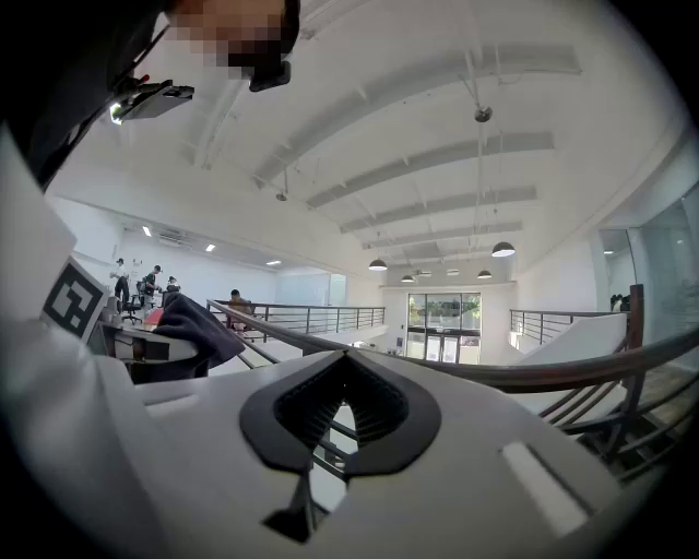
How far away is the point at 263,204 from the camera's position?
2.88 metres

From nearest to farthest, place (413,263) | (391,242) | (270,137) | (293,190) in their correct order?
(270,137), (293,190), (391,242), (413,263)

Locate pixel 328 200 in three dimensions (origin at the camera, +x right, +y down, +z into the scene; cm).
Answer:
(-41.2, -154.6, 325.7)

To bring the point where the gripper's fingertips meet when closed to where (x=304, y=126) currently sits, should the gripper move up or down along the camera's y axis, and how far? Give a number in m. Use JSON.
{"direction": "up", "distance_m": 1.923}

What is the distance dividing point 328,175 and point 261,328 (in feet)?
9.19

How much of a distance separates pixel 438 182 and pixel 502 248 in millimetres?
1609

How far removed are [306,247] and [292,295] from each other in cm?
358.7

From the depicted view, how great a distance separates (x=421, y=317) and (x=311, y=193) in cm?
598.8

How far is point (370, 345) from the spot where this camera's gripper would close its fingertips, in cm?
740.9

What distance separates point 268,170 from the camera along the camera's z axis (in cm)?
239.4

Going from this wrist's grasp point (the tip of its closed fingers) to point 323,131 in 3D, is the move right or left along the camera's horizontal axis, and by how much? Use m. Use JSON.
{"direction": "left", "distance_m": 0.296}

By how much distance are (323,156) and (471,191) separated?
2.77 meters

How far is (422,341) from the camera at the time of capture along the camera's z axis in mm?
6200

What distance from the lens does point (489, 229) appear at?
337.0 centimetres

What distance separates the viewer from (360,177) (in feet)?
9.05

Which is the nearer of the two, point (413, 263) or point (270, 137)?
point (270, 137)

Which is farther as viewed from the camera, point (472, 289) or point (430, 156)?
point (472, 289)

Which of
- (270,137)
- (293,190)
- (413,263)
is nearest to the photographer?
(270,137)

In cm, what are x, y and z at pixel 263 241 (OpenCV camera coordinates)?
(-158.6, -62.4, 290.5)

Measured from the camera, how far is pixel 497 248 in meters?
2.29

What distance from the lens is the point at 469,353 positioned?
5112mm

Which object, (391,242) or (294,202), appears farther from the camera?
(391,242)

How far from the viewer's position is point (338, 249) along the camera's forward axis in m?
4.66

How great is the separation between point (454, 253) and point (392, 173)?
3841 mm

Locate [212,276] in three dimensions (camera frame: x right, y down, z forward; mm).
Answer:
(-5083, 68, 5229)

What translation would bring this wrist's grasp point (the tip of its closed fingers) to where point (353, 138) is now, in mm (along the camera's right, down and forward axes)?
(79, -1962, 1827)

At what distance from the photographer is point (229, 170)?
2.29m
